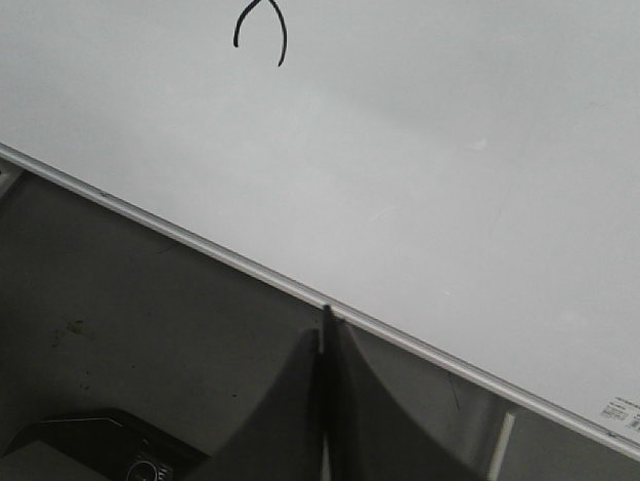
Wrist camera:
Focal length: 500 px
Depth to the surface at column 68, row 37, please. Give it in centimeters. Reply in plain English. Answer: By my estimate, the surface at column 68, row 37 is 44.4 centimetres from the camera.
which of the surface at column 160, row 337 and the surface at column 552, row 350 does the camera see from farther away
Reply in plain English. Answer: Of the two, the surface at column 160, row 337 and the surface at column 552, row 350, the farther is the surface at column 160, row 337.
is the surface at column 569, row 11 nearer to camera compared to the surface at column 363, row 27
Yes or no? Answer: yes
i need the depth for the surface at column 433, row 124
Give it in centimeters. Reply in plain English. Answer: Relative to the camera, the surface at column 433, row 124 sits at a depth of 36.7 centimetres.
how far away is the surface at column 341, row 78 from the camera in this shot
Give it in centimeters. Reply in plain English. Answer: The surface at column 341, row 78 is at a depth of 37.5 centimetres.
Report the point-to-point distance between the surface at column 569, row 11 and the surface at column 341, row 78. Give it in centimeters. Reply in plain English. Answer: Taking depth into account, the surface at column 569, row 11 and the surface at column 341, row 78 are 15.3 centimetres apart.
